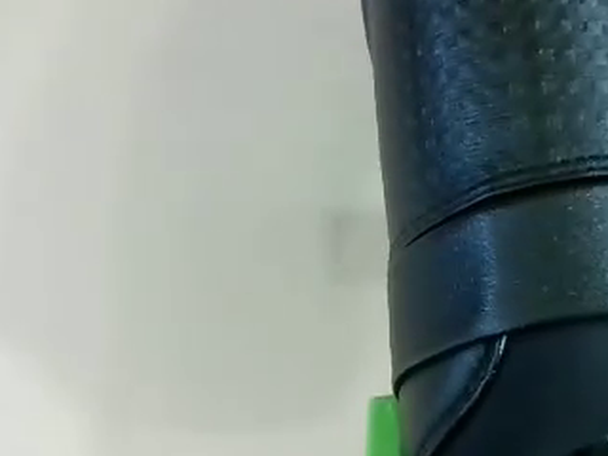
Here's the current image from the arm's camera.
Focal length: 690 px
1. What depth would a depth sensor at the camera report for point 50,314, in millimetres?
Depth: 303 millimeters.
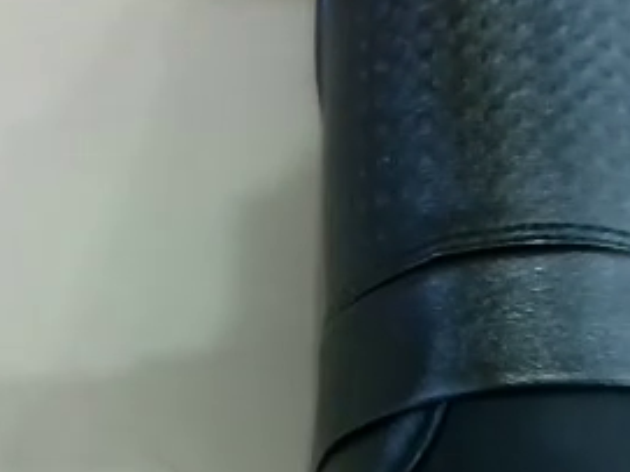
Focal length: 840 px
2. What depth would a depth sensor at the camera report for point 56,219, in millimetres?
Depth: 191 millimeters.
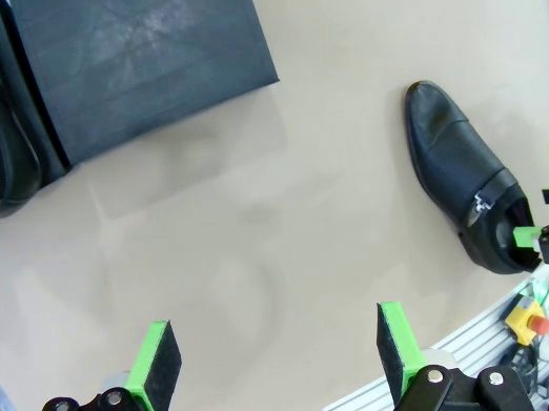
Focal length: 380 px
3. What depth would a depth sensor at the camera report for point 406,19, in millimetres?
Depth: 441 millimeters.
